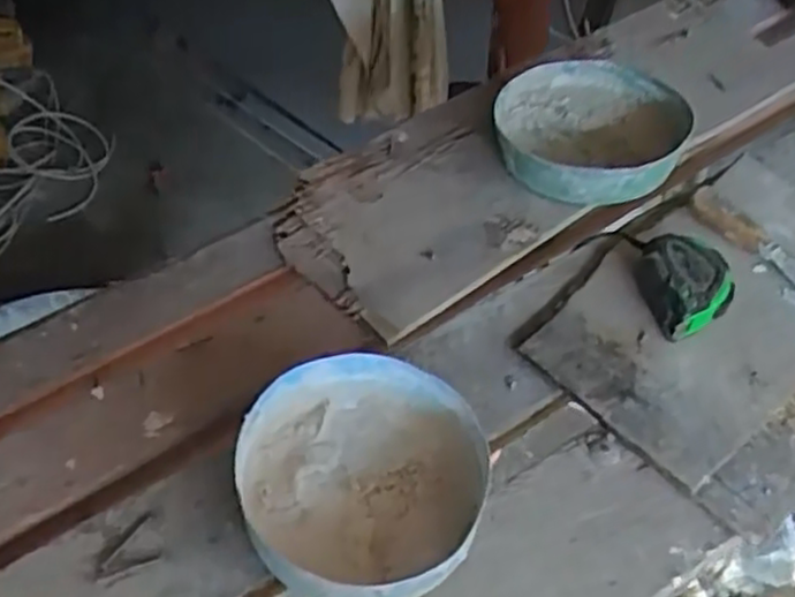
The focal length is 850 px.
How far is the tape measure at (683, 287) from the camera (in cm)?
68.8
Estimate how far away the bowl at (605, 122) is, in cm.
80.0
